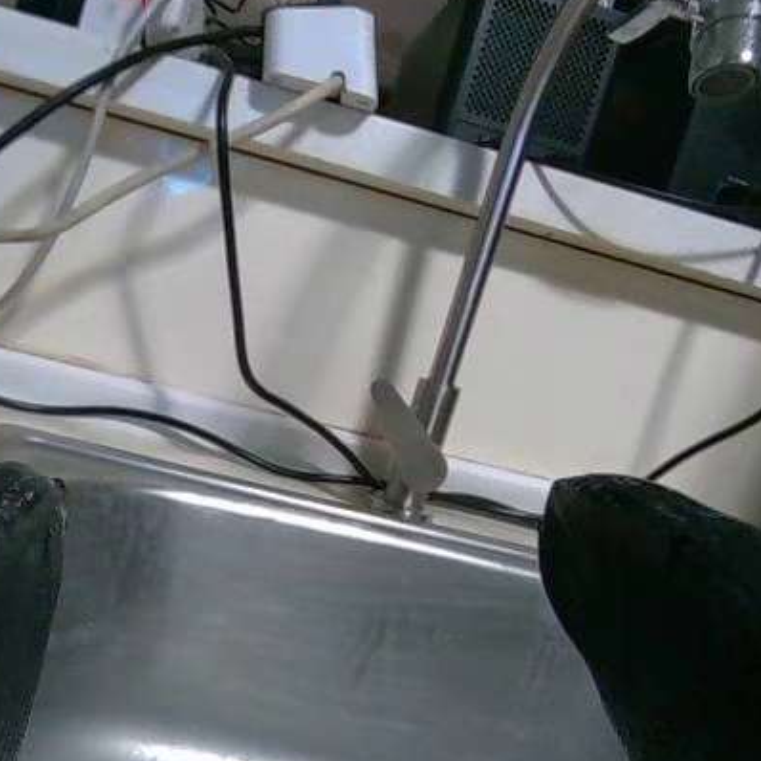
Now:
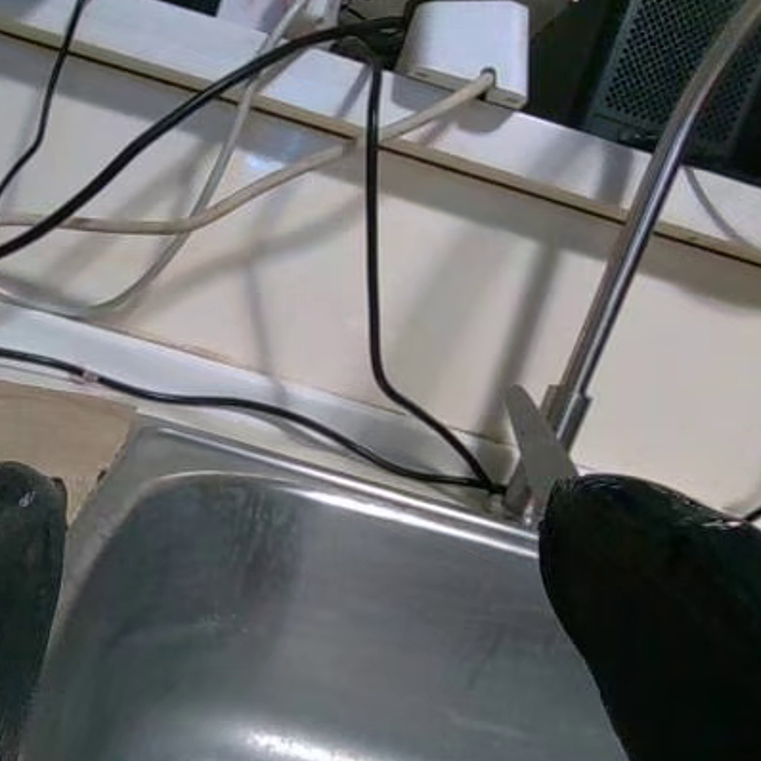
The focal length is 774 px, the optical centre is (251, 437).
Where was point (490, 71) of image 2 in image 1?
[339, 74]
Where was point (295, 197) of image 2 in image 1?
[165, 203]
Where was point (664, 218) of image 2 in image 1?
[517, 214]
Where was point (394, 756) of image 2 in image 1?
[286, 758]
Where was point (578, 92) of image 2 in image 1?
[440, 99]
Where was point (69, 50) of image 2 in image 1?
out of view
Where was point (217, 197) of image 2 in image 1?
[77, 203]
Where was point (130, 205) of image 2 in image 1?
[2, 216]
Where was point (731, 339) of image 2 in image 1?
[594, 329]
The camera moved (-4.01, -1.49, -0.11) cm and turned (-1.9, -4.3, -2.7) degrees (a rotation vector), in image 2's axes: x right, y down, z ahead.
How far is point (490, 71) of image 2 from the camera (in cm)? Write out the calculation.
Match in image 1: (339, 74)
Lens distortion: small
With the camera's turn undone = (339, 74) rotated by (1.9, 4.3, 2.7) degrees = (419, 44)
Shift in x = 419 - 490 = -71 px
Pixels from centre = 419 - 251 = 168 px
Depth = (focal length · move right - pixels from centre · move ahead) / shift = (774 · (-4.01) - 168 · (-0.11)) / (-71) = (-3103.74 - (-18.48)) / (-71) = -3085.26 / (-71) = 43.5 cm
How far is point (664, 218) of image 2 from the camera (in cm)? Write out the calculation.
Match in image 1: (517, 214)
Lens distortion: small
With the camera's turn undone = (517, 214) rotated by (1.9, 4.3, 2.7) degrees = (598, 193)
Shift in x = 598 - 664 = -66 px
Pixels from centre = 598 - 251 = 347 px
Depth = (focal length · move right - pixels from centre · move ahead) / shift = (774 · (-4.01) - 347 · (-0.11)) / (-66) = (-3103.74 - (-38.17)) / (-66) = -3065.57 / (-66) = 46.4 cm
